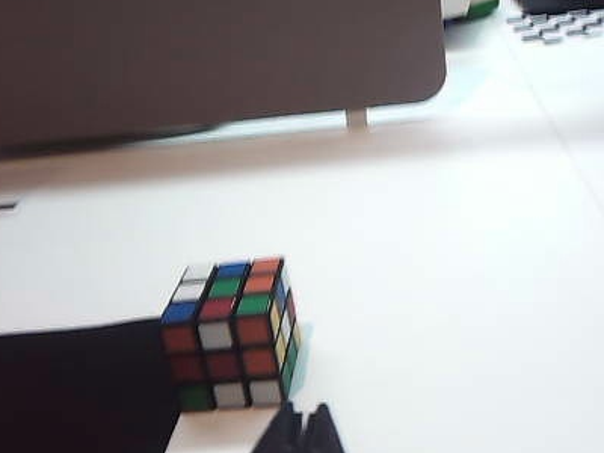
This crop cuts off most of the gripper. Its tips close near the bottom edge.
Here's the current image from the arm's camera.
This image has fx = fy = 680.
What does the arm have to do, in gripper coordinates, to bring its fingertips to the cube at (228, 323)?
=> 66 millimeters to the left, 161 millimeters down and 185 millimeters forward
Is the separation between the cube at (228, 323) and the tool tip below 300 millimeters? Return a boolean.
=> True
